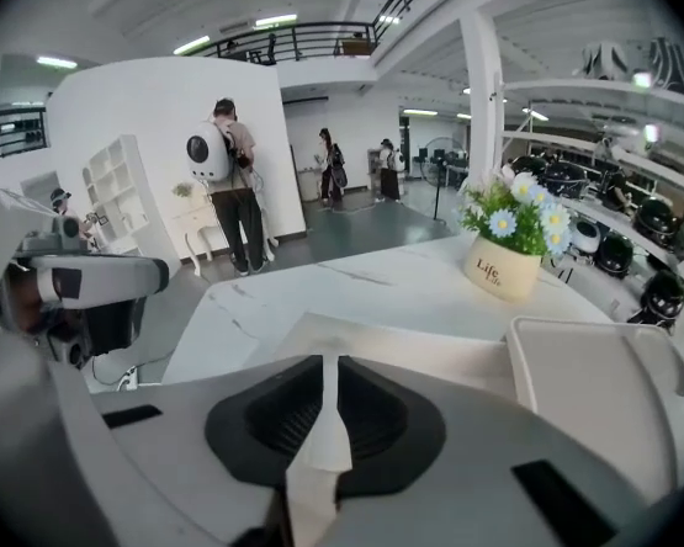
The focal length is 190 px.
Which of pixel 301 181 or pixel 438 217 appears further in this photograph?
pixel 301 181

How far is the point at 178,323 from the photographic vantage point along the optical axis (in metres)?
1.36

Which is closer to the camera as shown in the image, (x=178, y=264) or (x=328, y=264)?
(x=328, y=264)

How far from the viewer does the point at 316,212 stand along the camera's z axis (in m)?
3.44

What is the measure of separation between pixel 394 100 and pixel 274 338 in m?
5.72

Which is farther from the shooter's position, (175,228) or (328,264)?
(175,228)

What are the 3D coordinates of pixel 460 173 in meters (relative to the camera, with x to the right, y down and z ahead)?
(3.688, -3.062, 4.797)

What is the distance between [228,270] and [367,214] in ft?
7.34

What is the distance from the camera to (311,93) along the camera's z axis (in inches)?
119.91

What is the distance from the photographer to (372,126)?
3882 mm

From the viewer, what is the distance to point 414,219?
262.7cm

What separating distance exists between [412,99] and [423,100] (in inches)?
13.14

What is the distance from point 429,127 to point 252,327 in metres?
7.53

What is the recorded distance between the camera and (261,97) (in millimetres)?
1435

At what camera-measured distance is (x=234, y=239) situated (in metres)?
1.68

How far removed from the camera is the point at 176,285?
1.88 meters

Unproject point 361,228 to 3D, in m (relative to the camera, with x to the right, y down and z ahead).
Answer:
(0.275, -0.621, 2.525)

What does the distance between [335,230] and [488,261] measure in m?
2.41

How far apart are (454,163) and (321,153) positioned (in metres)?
4.47

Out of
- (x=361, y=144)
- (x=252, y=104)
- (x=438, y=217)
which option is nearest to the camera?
(x=252, y=104)

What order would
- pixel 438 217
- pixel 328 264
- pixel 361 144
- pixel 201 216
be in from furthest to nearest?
pixel 361 144 → pixel 438 217 → pixel 201 216 → pixel 328 264

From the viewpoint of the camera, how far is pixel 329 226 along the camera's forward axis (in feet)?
8.99

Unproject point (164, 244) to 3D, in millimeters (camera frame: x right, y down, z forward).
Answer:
(-2413, -374, 1920)
